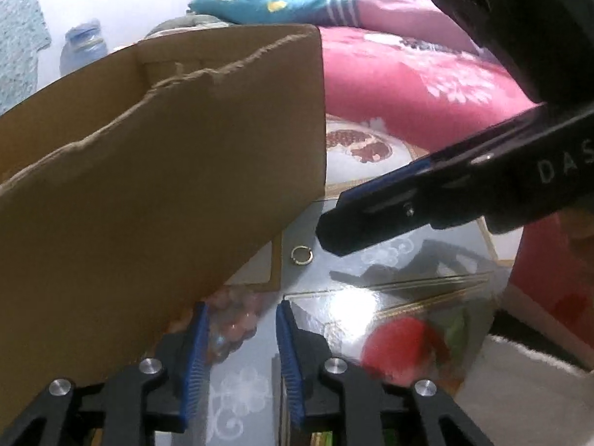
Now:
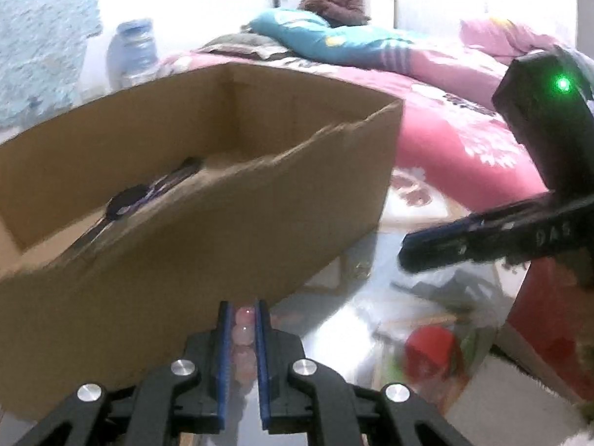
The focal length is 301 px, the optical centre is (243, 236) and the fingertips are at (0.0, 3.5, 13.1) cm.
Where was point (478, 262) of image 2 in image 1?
[447, 223]
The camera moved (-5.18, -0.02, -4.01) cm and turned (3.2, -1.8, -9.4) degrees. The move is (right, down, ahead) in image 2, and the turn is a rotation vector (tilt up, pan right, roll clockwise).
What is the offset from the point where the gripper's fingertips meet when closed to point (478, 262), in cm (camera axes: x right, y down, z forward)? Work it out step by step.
Match in image 1: (447, 223)
Lens distortion: too large to triangulate
Estimated depth ≈ 12.2 cm
Right of the camera ≈ 12.3 cm
Down from the camera ≈ 1.3 cm
Offset = (right, down, depth) - fingertips = (12.3, 1.3, 12.2) - (0.0, 3.5, 13.1) = (12.3, -2.2, -0.9) cm
Between the fingers? no
